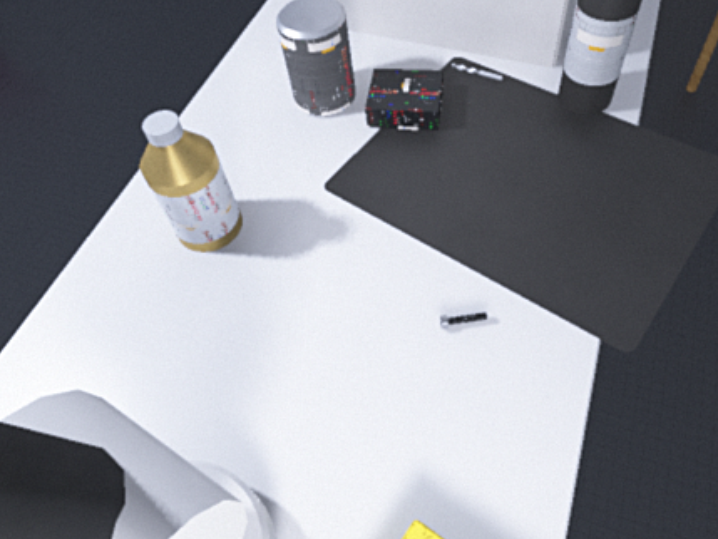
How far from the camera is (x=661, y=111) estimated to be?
1789 mm

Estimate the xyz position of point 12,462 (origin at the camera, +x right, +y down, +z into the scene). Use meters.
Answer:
(-0.131, 0.073, 0.237)

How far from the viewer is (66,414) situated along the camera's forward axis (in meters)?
0.334

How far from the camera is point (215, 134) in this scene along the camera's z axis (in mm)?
713

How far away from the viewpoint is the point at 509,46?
723 mm

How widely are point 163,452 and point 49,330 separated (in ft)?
1.016

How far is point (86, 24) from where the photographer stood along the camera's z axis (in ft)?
7.651

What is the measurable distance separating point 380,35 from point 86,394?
597mm

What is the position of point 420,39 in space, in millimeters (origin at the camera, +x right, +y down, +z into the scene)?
(78, -290, 767)

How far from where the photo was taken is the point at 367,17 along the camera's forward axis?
774 mm

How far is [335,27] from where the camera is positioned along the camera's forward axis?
628 millimetres

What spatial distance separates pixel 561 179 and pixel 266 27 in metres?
0.450

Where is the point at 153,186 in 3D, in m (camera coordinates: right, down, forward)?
(-0.180, -0.073, 0.545)

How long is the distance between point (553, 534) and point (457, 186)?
1.120ft

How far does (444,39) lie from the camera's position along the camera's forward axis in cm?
75.2

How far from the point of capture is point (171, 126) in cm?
51.8
